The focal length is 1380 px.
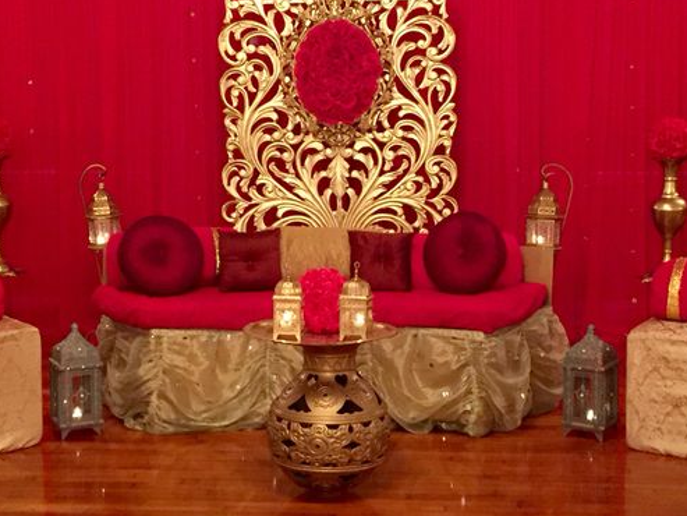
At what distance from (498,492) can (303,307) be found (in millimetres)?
806

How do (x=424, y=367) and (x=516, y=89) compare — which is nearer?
(x=424, y=367)

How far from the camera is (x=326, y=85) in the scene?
18.7 ft

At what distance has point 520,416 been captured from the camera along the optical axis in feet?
16.0

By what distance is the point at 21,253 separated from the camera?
6.12m

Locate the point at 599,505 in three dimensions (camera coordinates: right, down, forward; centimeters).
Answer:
(74, 72, 403)

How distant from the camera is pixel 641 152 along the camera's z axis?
5.86 meters

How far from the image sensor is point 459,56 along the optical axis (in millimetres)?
5880

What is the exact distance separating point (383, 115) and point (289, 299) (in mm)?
1896

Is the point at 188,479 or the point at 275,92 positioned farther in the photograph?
the point at 275,92

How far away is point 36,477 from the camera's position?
14.2 feet

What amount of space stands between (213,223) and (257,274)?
85 cm

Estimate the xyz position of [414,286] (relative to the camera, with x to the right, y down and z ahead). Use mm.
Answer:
(273, 109, 5309)

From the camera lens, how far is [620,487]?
421 centimetres

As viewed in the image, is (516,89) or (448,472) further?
(516,89)

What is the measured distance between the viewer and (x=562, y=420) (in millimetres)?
4921

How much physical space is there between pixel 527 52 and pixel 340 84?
2.70 ft

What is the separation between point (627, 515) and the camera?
3943 mm

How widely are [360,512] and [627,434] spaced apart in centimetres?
112

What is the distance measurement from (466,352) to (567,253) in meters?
1.32

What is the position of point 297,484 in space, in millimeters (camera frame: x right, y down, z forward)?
(-137, 672, 4124)
